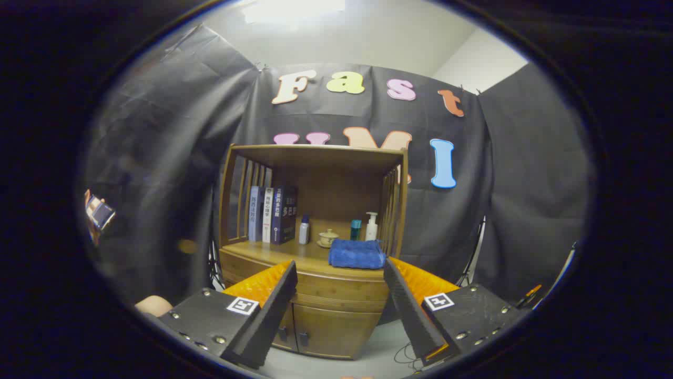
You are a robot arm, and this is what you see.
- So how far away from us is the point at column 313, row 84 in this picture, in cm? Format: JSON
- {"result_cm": 87.3}
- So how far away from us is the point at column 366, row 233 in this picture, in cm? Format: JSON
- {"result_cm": 68.6}
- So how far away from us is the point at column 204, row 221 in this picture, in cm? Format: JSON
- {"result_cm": 68.3}
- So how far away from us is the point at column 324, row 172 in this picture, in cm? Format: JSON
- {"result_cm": 79.2}
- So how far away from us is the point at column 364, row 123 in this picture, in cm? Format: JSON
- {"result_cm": 83.9}
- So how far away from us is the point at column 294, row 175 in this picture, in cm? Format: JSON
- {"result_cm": 80.5}
